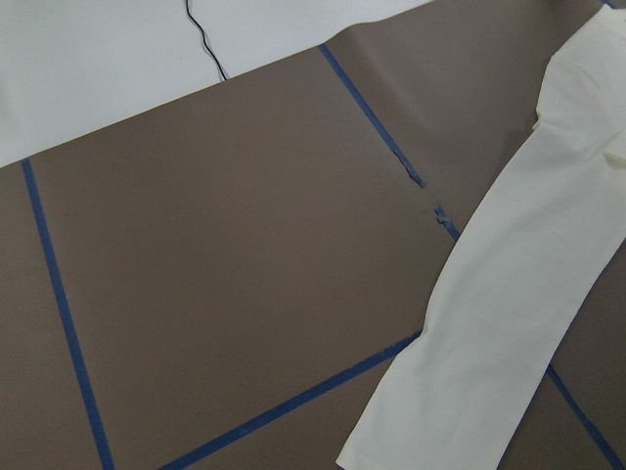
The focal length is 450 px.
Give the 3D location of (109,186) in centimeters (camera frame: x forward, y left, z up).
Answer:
(52.8, 23.7, 5.9)

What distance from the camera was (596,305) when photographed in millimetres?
457

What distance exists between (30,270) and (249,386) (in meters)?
0.27

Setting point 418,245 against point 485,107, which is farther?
point 485,107

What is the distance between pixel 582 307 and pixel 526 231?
0.09 metres

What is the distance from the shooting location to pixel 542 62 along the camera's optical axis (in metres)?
0.59

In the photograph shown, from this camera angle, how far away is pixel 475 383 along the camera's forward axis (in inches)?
16.88

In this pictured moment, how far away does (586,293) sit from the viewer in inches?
18.19

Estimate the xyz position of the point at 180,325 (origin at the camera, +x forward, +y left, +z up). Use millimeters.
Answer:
(458, 134, -89)

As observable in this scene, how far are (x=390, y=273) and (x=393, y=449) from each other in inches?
6.59

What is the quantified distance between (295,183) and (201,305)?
6.77 inches

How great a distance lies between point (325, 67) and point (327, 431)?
17.28 inches

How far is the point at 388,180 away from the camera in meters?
0.52

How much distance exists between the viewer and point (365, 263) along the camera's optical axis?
481 millimetres

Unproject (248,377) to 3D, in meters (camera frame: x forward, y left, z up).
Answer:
(0.436, 0.062, -0.134)

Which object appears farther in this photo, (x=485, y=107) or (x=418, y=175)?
(x=485, y=107)

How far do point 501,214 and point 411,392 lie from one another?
0.22 metres

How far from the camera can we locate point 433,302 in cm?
45.9

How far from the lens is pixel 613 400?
0.42m

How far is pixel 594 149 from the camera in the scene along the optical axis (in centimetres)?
53.2

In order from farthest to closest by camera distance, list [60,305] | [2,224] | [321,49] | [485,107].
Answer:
[321,49] > [485,107] > [2,224] > [60,305]

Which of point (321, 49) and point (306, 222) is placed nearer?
point (306, 222)

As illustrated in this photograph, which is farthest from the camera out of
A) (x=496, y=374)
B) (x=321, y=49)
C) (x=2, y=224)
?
(x=321, y=49)
